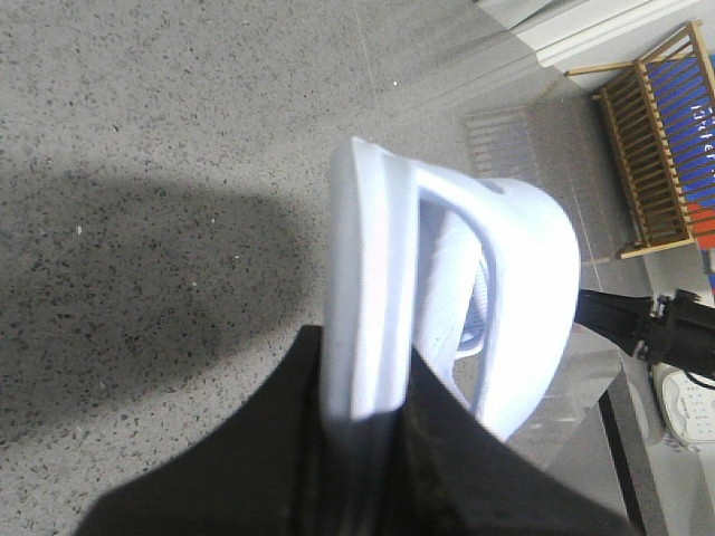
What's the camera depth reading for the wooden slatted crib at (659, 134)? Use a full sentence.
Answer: In this image, the depth of the wooden slatted crib at (659, 134) is roughly 52.1 inches.
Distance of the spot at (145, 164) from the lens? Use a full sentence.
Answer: The z-distance from the camera to the spot at (145, 164) is 11.5 inches.
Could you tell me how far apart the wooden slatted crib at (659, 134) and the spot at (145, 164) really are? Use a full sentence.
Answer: The Euclidean distance from the wooden slatted crib at (659, 134) to the spot at (145, 164) measures 53.0 inches.
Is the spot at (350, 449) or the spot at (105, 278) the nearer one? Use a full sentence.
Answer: Of the spot at (105, 278) and the spot at (350, 449), the one nearer the lens is the spot at (350, 449).
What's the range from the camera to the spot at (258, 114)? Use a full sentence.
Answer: The range from the camera to the spot at (258, 114) is 14.8 inches.
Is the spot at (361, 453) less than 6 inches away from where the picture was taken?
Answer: yes
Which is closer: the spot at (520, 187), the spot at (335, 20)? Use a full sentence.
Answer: Comparing the spot at (520, 187) with the spot at (335, 20), the nearer to the camera is the spot at (520, 187).
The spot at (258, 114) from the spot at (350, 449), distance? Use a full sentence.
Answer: Measured point to point, the spot at (258, 114) and the spot at (350, 449) are 12.6 inches apart.
